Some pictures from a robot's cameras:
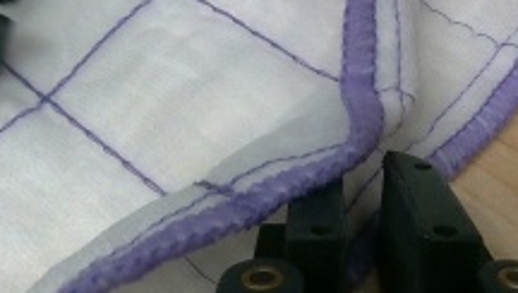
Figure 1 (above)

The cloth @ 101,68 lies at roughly 13.3 centimeters from the camera.
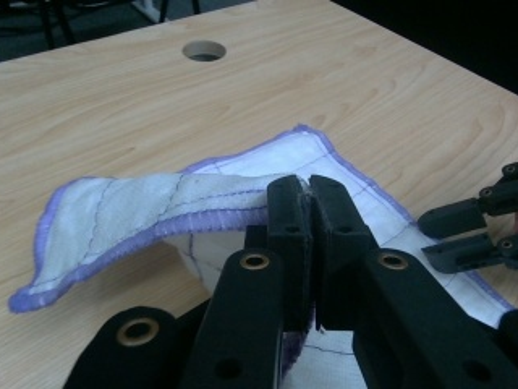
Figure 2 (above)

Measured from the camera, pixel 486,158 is 31.7 centimeters away.
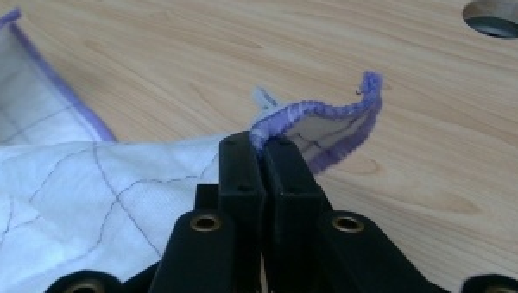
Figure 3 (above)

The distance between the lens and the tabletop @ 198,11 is 32.6 centimeters.
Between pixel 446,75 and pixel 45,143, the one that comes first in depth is pixel 45,143.
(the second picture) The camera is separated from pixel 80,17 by 178.0 centimeters.
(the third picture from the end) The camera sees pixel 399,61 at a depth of 11.3 centimeters.
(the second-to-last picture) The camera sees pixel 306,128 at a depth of 31.7 centimeters.
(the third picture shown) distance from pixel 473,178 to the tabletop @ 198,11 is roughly 24.4 centimeters
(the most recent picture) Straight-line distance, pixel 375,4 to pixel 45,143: 26.9 centimeters.
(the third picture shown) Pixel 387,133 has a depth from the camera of 23.6 centimeters.
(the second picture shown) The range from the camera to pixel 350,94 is 36.8 centimeters.
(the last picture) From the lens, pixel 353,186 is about 21.5 centimeters away.
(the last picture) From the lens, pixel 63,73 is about 28.9 centimeters away.
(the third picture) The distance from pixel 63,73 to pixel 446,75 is 28.3 centimeters.
